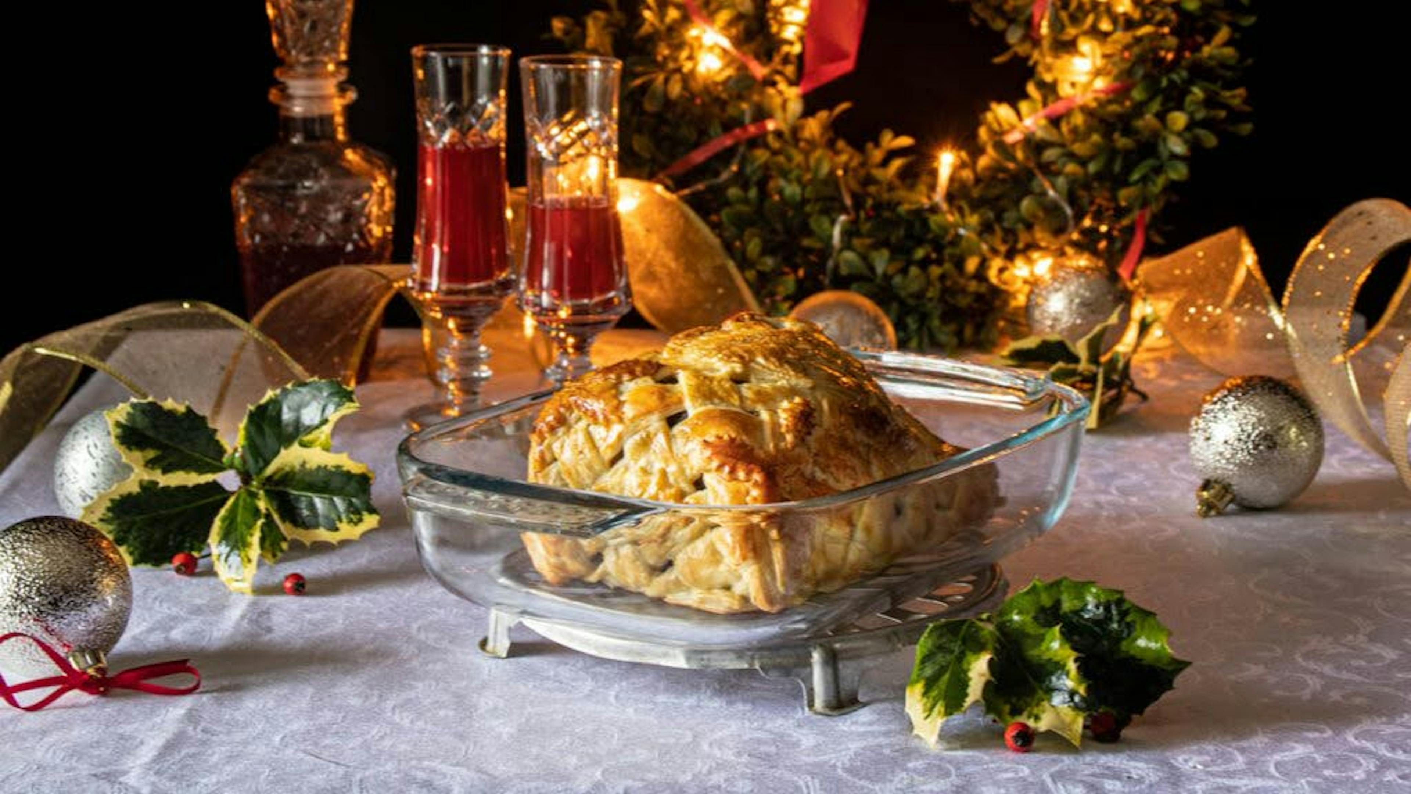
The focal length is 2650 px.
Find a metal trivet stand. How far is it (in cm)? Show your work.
Location: (797, 654)
Edge pixels: (484, 650), (1001, 599)
Span in the image = √((1001 - 484)² + (650 - 599)²) = 520 px
Physical span ≈ 19.7 cm
Depth = focal length × physical span / span in the image = 2650 × 19.7 / 520 = 100.4 cm
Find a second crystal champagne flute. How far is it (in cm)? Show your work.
Location: (459, 216)
Edge pixels: (450, 417), (465, 44)
Span in the image = √((465 - 450)² + (417 - 44)²) = 373 px
Physical span ≈ 19.0 cm
Depth = focal length × physical span / span in the image = 2650 × 19.0 / 373 = 135.0 cm
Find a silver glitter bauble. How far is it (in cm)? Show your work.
Location: (1255, 444)
Edge pixels: (1198, 512), (1298, 392)
Span in the image = √((1298 - 1198)² + (512 - 392)²) = 156 px
Physical span ≈ 7.2 cm
Depth = focal length × physical span / span in the image = 2650 × 7.2 / 156 = 122.3 cm
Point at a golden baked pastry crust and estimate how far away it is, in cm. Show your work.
Location: (744, 457)
Edge pixels: (532, 461), (994, 478)
Span in the image = √((994 - 532)² + (478 - 461)²) = 462 px
Physical span ≈ 17.7 cm
Depth = focal length × physical span / span in the image = 2650 × 17.7 / 462 = 101.5 cm
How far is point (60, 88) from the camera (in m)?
1.765
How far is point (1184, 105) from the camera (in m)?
1.500
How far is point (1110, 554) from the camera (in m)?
1.157
